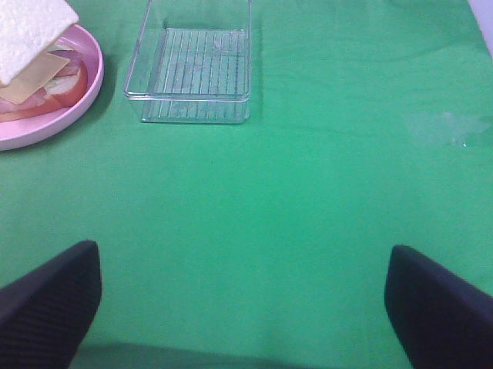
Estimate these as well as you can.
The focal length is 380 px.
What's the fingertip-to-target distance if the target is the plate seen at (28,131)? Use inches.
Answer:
15.1 in.
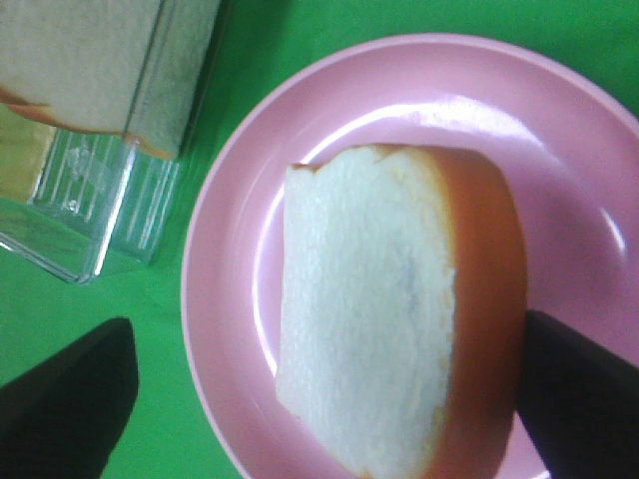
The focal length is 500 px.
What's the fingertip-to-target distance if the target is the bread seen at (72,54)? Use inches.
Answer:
5.9 in.
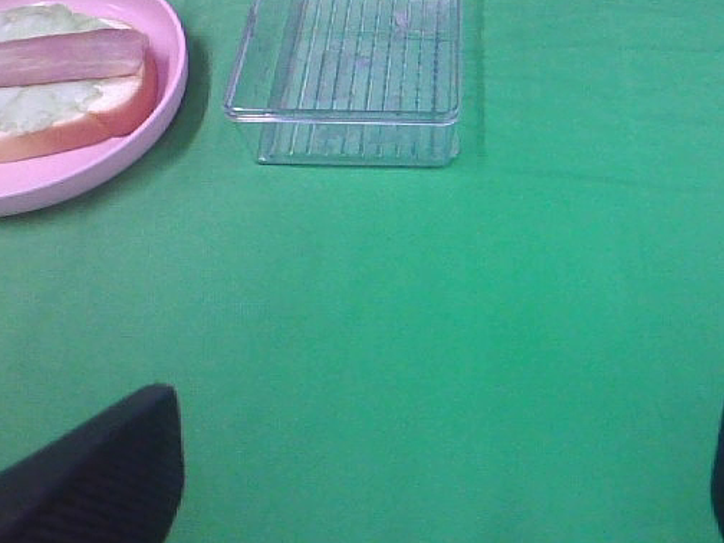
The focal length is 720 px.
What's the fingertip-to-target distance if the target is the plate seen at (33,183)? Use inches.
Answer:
15.2 in.
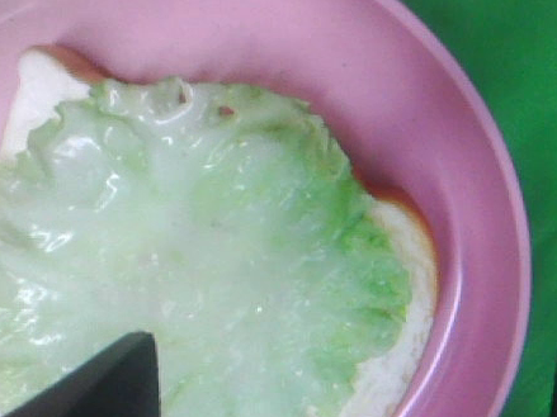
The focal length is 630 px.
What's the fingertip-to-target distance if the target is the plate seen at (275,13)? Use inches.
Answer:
4.0 in.
